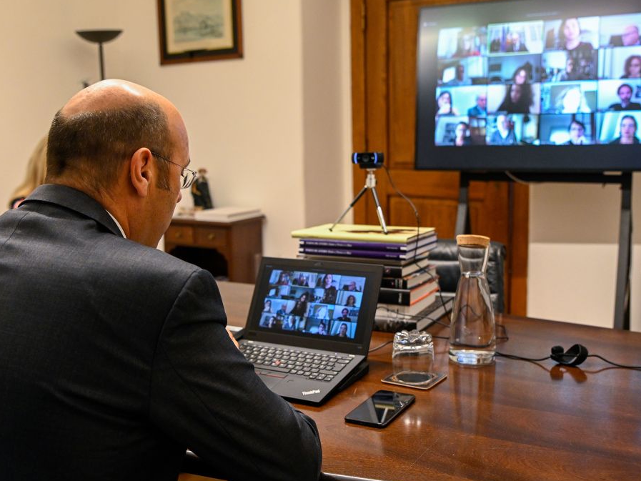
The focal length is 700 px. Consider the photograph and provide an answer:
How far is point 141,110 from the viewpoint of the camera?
109 centimetres

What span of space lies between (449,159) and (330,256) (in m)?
1.61

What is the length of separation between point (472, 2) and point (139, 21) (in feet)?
8.25

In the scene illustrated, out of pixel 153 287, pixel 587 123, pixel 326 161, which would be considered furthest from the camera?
pixel 326 161

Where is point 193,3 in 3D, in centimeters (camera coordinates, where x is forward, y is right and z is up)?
(450, -82, 153)

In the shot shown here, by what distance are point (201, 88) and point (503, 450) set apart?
3.87 metres

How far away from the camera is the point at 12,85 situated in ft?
14.8

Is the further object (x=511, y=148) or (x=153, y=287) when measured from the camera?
(x=511, y=148)

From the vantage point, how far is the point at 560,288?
12.4 feet

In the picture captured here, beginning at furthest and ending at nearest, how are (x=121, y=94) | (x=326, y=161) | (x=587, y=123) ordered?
1. (x=326, y=161)
2. (x=587, y=123)
3. (x=121, y=94)

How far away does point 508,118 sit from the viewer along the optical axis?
3.13 m

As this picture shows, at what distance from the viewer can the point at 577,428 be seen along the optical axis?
118 cm

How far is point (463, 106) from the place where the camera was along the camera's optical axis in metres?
3.22

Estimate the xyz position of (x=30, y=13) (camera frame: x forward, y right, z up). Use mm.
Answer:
(4536, -1889, 1475)

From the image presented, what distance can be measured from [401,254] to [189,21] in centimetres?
329

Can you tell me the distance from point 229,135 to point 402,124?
1117 mm

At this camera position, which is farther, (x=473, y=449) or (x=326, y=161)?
(x=326, y=161)

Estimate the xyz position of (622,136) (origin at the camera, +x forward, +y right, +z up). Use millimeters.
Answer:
(2949, 1256, 435)

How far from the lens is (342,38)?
177 inches

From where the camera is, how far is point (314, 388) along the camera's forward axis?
4.41ft

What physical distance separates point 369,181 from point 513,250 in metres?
2.28

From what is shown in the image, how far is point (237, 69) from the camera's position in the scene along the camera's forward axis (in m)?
4.43
